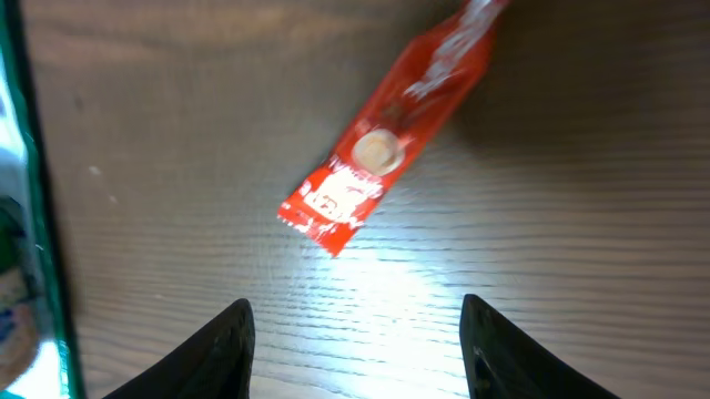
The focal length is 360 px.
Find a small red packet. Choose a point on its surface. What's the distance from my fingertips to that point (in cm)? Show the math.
Where the fingertips would meet: pixel (351, 329), depth ≈ 9.5 cm
Small red packet: pixel (437, 71), depth ≈ 12.9 cm
Ahead = object depth − fingertip depth = 12.9 − 9.5 = 3.4 cm
Right of the fingertips ≈ 3.1 cm
Down from the fingertips ≈ -8.0 cm
Distance = √(ahead² + right² + down²) = √(3.4² + 3.1² + (-8.0)²) = 9.2 cm
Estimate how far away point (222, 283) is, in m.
0.19
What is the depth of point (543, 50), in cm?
13.0
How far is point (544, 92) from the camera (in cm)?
13.3
